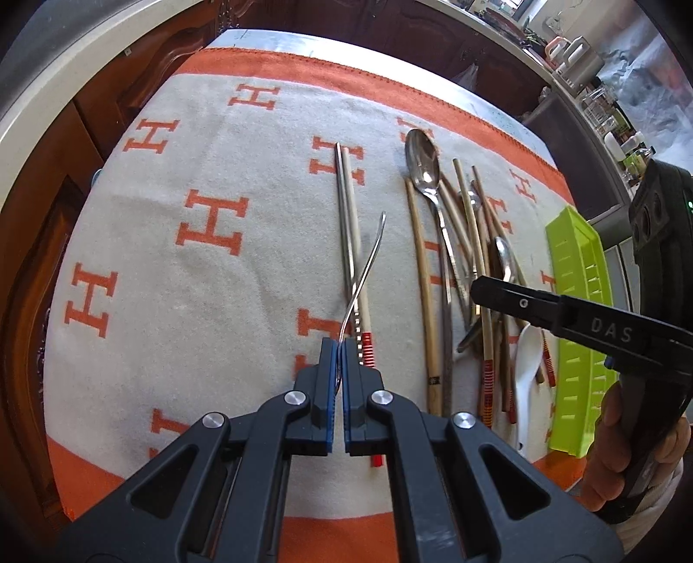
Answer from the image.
**Question:** In this picture, how far from the camera is the spot at pixel (371,432)? Give it in inches. Round it. Spell it out.
**Answer:** Three inches.

**Question:** Is the distance from the camera to the spot at pixel (545,301) greater than the distance to the spot at pixel (531,139)? (yes/no)
**Answer:** No.

**Question:** What's the z-distance of the spot at pixel (438,354) from the camera? Give it in inches. Round it. Spell it out.
**Answer:** Seven inches.

